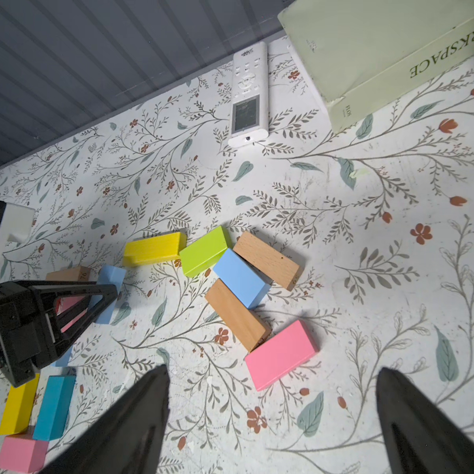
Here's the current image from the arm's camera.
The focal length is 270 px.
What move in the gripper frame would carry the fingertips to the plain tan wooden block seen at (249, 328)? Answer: Using the gripper's own axes, the move from the fingertips to the plain tan wooden block seen at (249, 328) is 2.7 centimeters to the left, 9.9 centimeters down and 12.3 centimeters forward.
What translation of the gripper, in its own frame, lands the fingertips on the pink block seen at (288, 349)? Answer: The hand-frame displacement from the fingertips to the pink block seen at (288, 349) is 0.9 centimeters to the right, 9.8 centimeters down and 10.0 centimeters forward.
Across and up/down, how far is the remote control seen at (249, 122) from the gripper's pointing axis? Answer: To center the remote control seen at (249, 122) on the tool axis, the gripper moves 3.7 centimeters to the left and 5.4 centimeters up.
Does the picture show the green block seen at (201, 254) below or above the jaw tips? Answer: The green block seen at (201, 254) appears above the jaw tips in the picture.
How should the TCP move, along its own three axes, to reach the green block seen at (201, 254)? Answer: The fingertips will meet the green block seen at (201, 254) after a gripper-frame move of 8.6 centimeters to the left, 6.6 centimeters down and 19.5 centimeters forward.
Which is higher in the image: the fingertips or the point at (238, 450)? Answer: In the image, the fingertips appear higher than the point at (238, 450).
